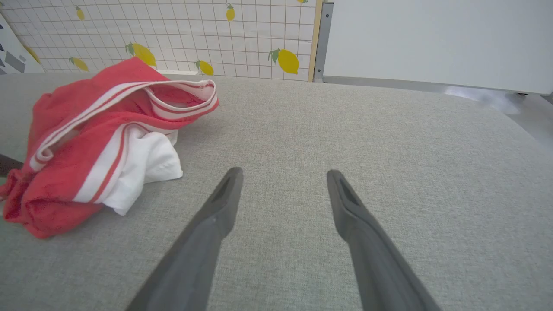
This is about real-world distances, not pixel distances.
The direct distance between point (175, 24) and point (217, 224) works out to 0.92 m.
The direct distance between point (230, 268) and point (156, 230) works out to 0.07 m.
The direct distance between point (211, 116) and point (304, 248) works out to 0.19 m.
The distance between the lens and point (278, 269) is 0.15 m.
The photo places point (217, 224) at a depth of 0.08 m.
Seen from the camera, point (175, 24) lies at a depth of 0.76 m.
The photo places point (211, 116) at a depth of 0.27 m.
